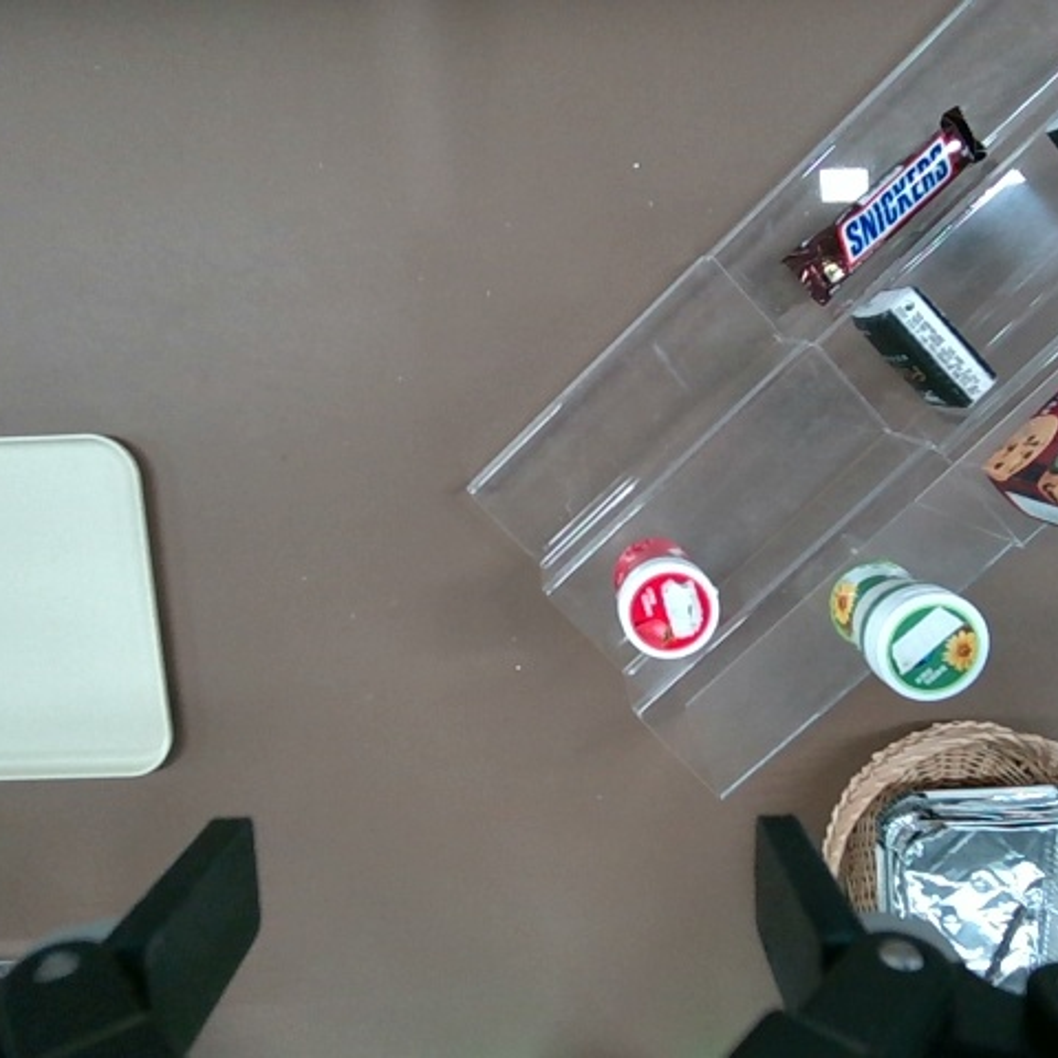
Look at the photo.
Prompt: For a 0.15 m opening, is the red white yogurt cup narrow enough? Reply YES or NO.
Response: YES.

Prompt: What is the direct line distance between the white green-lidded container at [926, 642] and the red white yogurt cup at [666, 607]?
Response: ~0.116 m.

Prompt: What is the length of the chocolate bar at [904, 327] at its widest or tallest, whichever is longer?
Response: ~0.078 m.

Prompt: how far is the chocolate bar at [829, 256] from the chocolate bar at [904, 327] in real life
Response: ~0.072 m.

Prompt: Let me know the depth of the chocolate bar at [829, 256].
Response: ~0.501 m.

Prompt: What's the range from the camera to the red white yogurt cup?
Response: ~0.420 m.

